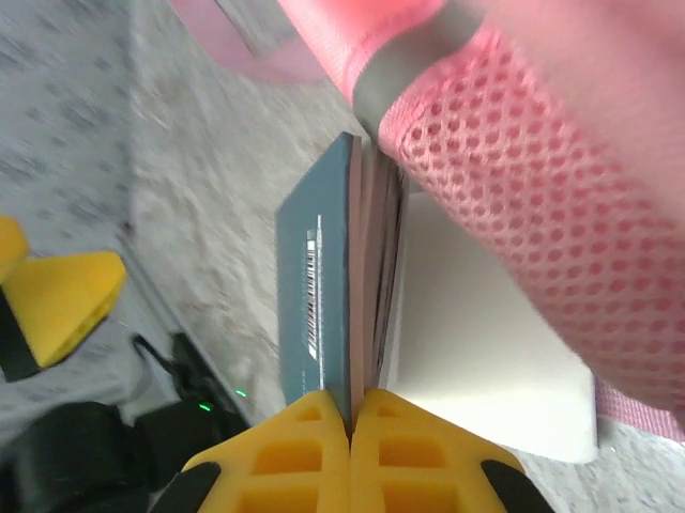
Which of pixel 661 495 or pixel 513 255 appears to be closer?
pixel 513 255

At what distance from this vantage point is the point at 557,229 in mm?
66

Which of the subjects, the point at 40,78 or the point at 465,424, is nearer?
the point at 465,424

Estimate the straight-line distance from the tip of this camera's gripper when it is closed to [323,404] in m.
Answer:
0.012

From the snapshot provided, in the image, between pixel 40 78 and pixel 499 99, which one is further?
pixel 40 78

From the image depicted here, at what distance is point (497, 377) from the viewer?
149mm

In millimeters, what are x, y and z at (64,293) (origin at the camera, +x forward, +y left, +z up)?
(209, 141, -18)

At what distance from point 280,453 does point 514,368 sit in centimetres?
10.2

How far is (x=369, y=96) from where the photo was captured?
79mm

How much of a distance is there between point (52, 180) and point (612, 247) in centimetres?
56.0

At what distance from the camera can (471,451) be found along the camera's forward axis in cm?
6.5

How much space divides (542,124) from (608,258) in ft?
0.074

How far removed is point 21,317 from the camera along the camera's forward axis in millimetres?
205

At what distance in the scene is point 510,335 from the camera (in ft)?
0.476

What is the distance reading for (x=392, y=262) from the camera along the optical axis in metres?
0.098

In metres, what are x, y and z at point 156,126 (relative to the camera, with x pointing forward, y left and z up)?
(0.382, 0.172, 0.120)

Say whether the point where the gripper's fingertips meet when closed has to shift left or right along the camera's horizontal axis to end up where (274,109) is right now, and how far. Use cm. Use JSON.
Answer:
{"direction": "left", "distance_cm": 4.1}

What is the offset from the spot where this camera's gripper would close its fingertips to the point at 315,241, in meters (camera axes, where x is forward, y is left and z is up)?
(0.008, 0.008, 0.039)

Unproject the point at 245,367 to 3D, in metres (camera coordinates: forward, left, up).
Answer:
(0.318, 0.075, -0.084)

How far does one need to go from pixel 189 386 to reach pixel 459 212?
0.384 metres

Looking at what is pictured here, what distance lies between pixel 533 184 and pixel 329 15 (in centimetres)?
5.2

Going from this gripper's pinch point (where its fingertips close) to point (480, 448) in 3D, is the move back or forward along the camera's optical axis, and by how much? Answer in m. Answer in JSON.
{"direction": "back", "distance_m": 0.027}

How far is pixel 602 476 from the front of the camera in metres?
0.133

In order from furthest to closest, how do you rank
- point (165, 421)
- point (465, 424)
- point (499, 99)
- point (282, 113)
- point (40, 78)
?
point (40, 78)
point (165, 421)
point (282, 113)
point (465, 424)
point (499, 99)

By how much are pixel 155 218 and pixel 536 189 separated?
42.2 centimetres

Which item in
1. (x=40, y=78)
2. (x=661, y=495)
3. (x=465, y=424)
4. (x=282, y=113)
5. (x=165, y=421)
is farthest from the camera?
(x=40, y=78)

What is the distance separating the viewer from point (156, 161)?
0.396 m
